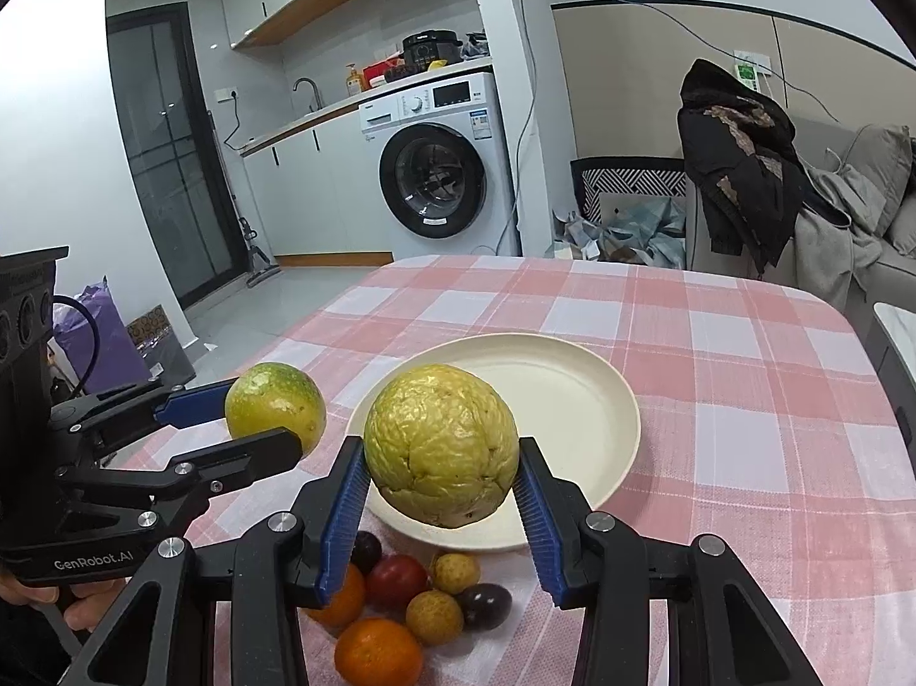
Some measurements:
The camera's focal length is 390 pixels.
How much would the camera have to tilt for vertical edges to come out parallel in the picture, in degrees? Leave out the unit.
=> 31
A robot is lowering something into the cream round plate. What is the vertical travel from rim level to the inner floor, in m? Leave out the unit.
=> 0.023
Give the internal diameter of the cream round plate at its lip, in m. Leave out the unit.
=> 0.181
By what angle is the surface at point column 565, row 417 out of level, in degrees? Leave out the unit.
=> 2
